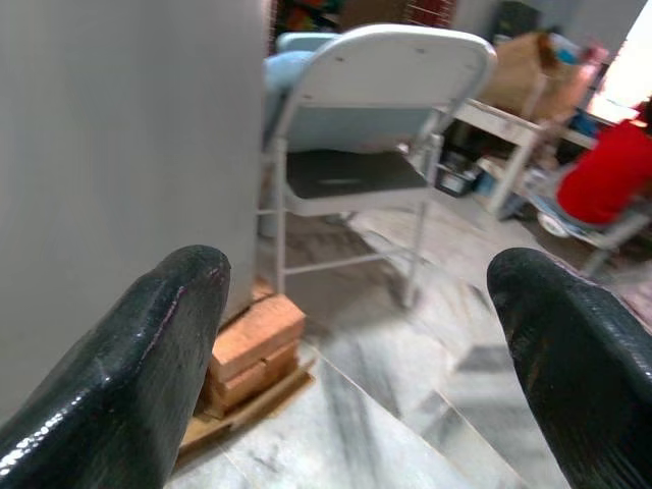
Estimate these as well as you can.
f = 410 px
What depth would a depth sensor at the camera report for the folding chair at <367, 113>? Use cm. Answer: 88.8 cm
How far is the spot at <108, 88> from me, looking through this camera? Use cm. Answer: 43.3 cm
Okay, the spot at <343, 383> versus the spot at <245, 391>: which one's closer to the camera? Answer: the spot at <245, 391>
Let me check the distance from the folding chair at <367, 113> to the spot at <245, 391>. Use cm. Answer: 64.3 cm
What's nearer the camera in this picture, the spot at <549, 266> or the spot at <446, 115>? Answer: the spot at <549, 266>
